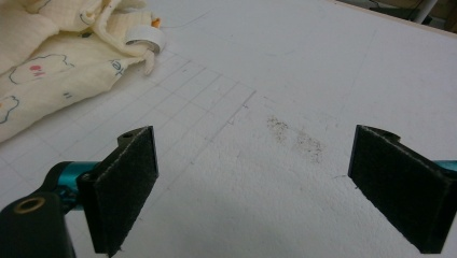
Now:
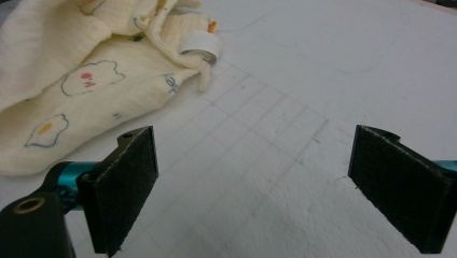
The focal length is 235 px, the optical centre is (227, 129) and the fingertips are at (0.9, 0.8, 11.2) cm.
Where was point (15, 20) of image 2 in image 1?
out of view
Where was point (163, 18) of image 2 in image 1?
[108, 14]
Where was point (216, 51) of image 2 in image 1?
[159, 42]
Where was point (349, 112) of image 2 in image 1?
[274, 84]
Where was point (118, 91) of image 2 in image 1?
[67, 75]
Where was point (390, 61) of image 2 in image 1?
[309, 46]
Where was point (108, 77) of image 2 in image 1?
[57, 67]
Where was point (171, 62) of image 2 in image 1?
[118, 53]
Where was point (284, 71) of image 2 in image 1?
[220, 56]
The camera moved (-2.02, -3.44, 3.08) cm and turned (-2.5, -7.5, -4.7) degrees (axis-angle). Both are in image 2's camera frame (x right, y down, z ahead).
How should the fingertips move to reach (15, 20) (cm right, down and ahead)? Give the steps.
In image 1: out of view, so can't triangulate
Depth by eye ≈ 18.1 cm
Right of the camera ≈ -16.5 cm
Down from the camera ≈ -8.5 cm
From the fingertips = (right, down, depth) - fingertips = (-16.5, -8.5, 18.1) - (0.9, 0.8, 11.2) = (-17.4, -9.3, 6.9) cm
Between the fingers? no
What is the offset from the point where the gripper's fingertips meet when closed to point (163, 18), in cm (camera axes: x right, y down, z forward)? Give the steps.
In image 1: (108, 14)
Lens distortion: small, but the parallax is too slight for a reliable depth
Depth by eye ≈ 22.2 cm
Right of the camera = (x - centre x) · depth / focal length = (163 - 227) · 22.2 / 235 = -6.0 cm
Down from the camera = (y - centre y) · depth / focal length = (18 - 129) · 22.2 / 235 = -10.5 cm
From the fingertips = (right, down, depth) - fingertips = (-6.0, -10.5, 22.2) - (0.9, 0.8, 11.2) = (-6.9, -11.3, 11.0) cm
Between the fingers? no
